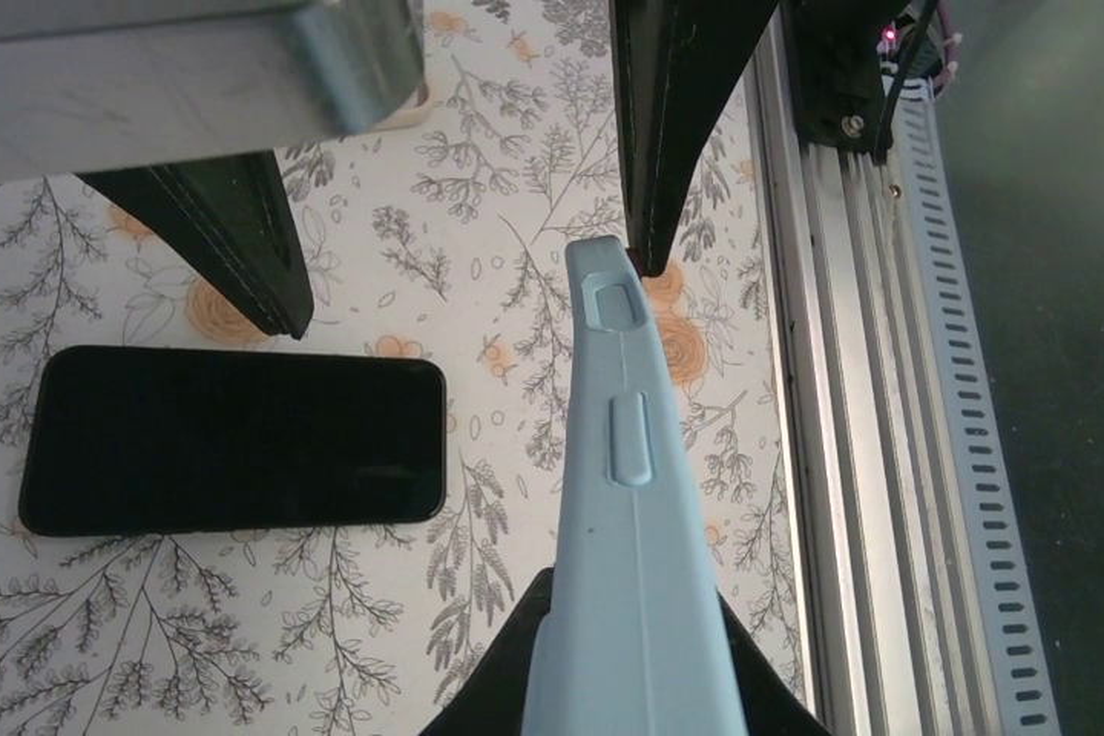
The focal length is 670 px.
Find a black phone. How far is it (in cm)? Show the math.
Pixel: (192, 440)
Edge pixels: (232, 353), (232, 529)
Apparent size = 529 - 353 = 176 px
Physical size ~ 7.0 cm
Distance = focal length * physical size / apparent size = 670 * 7.0 / 176 = 26.6 cm
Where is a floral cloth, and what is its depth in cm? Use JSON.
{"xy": [296, 632], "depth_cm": 25.3}
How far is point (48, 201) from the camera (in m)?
0.270
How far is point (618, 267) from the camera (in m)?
0.115
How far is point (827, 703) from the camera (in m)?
0.316
